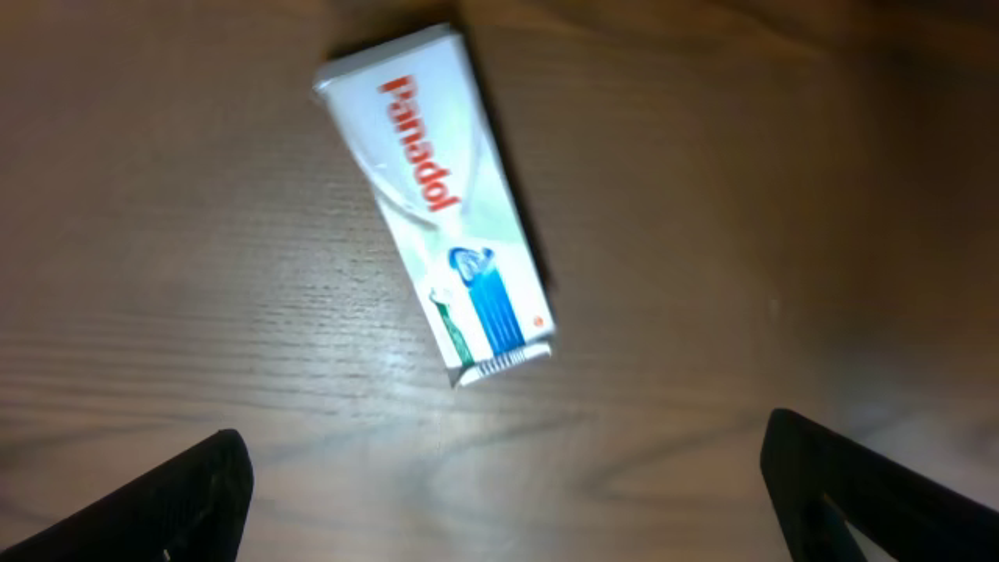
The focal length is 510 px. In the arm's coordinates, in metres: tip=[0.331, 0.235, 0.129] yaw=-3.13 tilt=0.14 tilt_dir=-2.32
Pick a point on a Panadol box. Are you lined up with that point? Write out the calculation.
Panadol box: at (437, 211)
Where the gripper would land: (469, 277)
Offset right in the image ≈ -0.012 m
Offset up in the image ≈ 0.026 m
Image right, in the arm's axes = (cos(yaw), sin(yaw)) = (cos(-3.13), sin(-3.13)) = (-1.000, -0.012)
Image up, in the arm's axes = (-sin(yaw), cos(yaw)) = (0.012, -1.000)
Move = offset right × image right + offset up × image up = -0.012 × (-1.000, -0.012) + 0.026 × (0.012, -1.000) = (0.012, -0.026) m
Goal = tip + move = (0.331, 0.235) + (0.012, -0.026) = (0.343, 0.209) m
Distance to move = √(0.012² + (-0.026)²) = 0.029 m
Lined up (within 0.02 m)? 0.029 ≥ 0.02, so no
